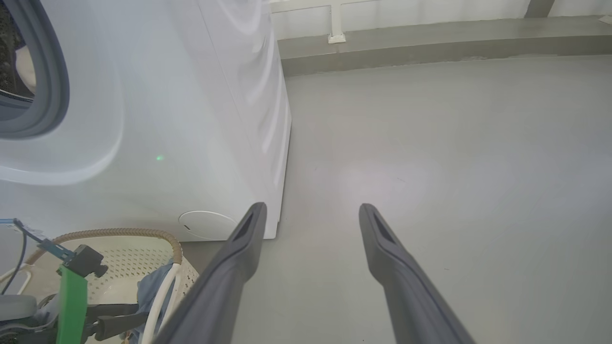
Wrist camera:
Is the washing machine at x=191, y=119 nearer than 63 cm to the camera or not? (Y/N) Y
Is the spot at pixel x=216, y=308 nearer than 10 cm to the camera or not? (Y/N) Y
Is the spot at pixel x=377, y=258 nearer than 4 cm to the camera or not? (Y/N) N
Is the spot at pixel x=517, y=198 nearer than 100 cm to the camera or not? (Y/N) Y
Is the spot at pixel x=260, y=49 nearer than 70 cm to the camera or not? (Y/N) Y
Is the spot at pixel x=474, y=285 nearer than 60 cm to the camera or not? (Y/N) Y
